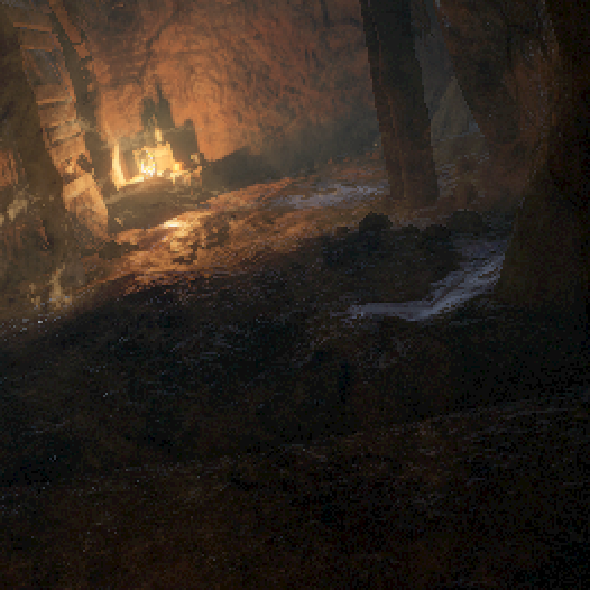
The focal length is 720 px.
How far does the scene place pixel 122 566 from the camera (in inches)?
121

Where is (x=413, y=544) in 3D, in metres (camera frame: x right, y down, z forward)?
(0.45, 0.99, 2.95)

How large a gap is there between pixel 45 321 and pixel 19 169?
335 centimetres

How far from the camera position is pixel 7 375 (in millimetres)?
5682

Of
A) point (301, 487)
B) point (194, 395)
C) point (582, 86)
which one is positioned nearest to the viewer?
point (582, 86)

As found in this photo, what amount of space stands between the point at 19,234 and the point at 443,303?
19.6 feet

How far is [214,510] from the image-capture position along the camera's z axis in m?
3.36

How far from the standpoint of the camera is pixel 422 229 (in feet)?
23.6

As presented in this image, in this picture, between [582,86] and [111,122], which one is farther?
[111,122]

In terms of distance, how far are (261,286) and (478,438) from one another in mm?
3420

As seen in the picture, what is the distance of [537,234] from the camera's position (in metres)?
4.45

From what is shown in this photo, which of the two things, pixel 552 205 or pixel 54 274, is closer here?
pixel 552 205

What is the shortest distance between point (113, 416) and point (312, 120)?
9433mm

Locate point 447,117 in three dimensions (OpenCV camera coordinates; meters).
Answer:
(2.61, -3.14, 13.39)

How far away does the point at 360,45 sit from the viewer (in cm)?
1269

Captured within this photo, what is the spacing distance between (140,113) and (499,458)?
10995 mm

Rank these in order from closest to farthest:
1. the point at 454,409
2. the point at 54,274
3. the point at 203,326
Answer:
the point at 454,409 → the point at 203,326 → the point at 54,274

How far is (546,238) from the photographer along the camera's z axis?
14.4 ft

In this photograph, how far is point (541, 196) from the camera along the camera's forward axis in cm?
440

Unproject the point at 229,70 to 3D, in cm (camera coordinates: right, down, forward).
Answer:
(-117, -387, 1243)

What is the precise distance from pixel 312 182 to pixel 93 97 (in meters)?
3.77

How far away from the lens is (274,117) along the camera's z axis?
1279cm

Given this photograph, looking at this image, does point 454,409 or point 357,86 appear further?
point 357,86
